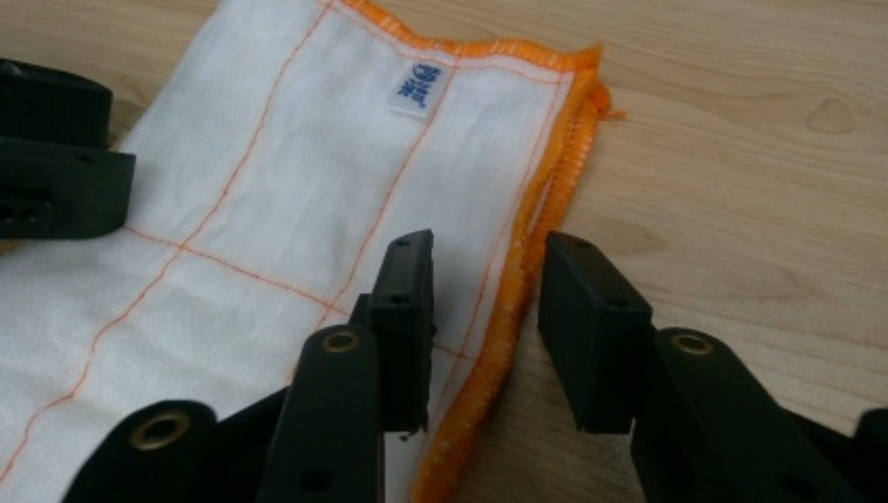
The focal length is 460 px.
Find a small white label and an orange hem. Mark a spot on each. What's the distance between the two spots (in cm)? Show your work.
Small white label: pixel (415, 99), depth ≈ 13.7 cm
Orange hem: pixel (583, 110), depth ≈ 13.3 cm
Gap across the image ≈ 5.0 cm
Depth gap = 13.7 − 13.3 = 0.4 cm
Distance = √(gap across the image² + depth gap²) = √(5.0² + 0.4²) = 5.0 cm
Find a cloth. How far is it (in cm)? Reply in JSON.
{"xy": [338, 133], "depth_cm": 13.4}
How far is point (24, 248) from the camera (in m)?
0.13
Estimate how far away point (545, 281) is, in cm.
9.0
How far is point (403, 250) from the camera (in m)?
0.09
